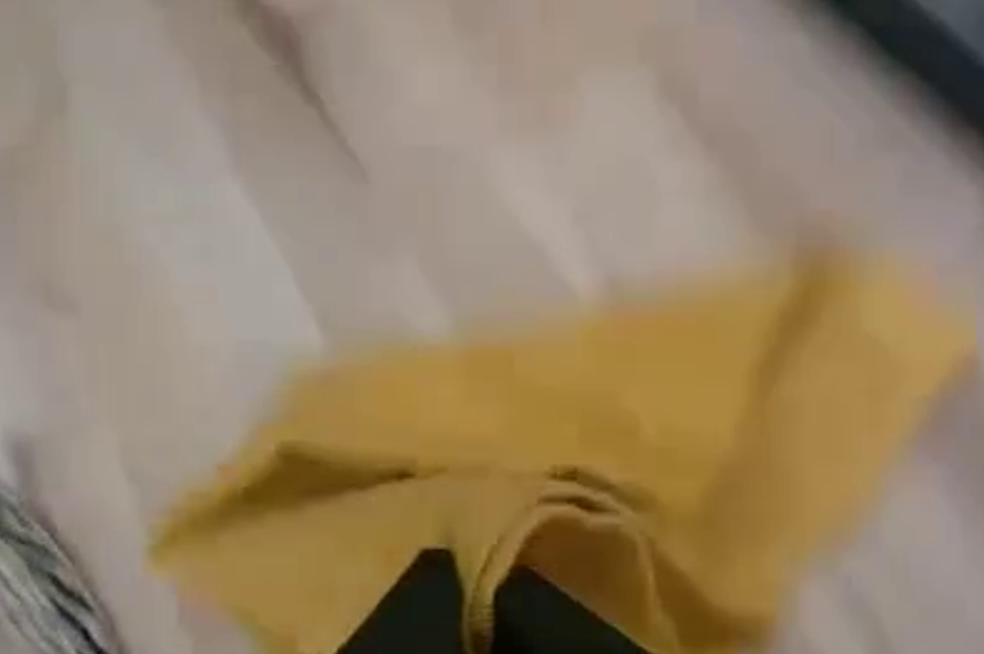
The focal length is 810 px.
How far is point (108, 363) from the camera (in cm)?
32.1
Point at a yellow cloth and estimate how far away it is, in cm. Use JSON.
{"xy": [645, 448], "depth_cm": 24.9}
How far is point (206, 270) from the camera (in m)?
0.328
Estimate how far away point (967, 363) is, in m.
0.245
